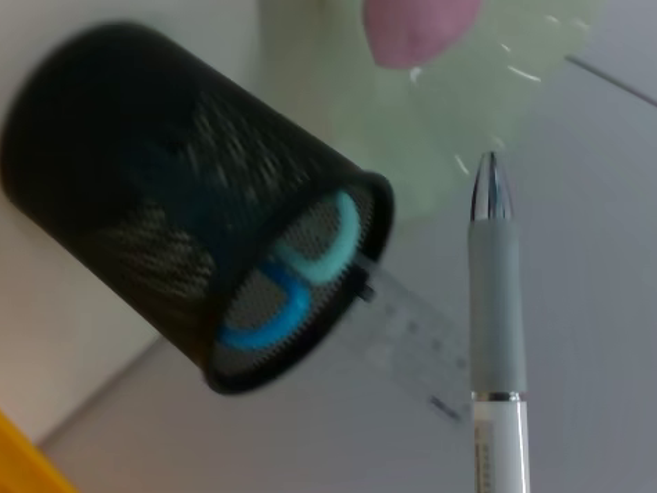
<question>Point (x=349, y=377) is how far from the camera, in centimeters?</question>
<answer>39.6</answer>
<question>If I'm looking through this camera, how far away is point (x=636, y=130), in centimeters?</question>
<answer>45.5</answer>
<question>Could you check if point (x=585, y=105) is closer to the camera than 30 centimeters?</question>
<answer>no</answer>
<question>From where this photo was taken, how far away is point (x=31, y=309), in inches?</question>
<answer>12.8</answer>
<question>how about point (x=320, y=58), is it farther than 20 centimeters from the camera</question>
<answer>yes</answer>
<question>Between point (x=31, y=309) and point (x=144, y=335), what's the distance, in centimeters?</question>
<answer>8.2</answer>
